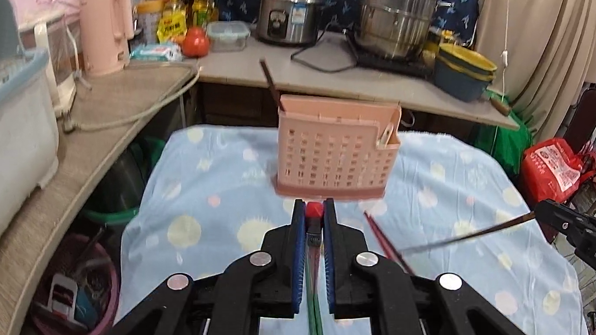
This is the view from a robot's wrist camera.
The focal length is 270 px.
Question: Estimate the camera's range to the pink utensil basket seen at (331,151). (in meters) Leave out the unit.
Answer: 0.379

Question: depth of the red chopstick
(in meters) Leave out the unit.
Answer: 0.365

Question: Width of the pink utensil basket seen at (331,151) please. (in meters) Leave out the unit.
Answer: 0.178

